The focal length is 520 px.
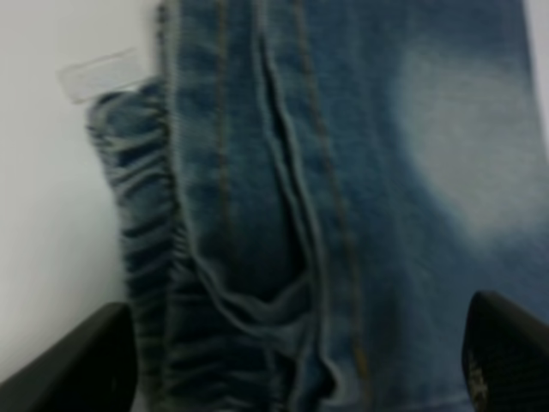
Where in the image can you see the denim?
(343, 197)

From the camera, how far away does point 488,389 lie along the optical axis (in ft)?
0.33
